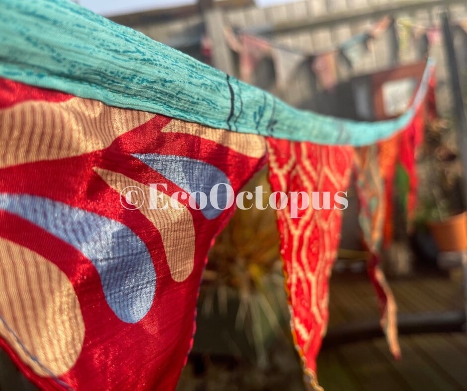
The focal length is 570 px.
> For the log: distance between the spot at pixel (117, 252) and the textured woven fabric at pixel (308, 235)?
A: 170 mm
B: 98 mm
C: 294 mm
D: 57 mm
A
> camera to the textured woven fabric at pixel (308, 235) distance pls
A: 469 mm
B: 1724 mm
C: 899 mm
A
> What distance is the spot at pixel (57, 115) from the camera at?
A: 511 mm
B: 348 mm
B
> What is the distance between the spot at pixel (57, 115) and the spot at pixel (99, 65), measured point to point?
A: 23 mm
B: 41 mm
B
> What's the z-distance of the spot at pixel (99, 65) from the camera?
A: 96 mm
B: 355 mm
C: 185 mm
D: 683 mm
B
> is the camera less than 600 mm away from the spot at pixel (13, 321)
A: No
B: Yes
B
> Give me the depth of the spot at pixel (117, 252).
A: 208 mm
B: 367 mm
B
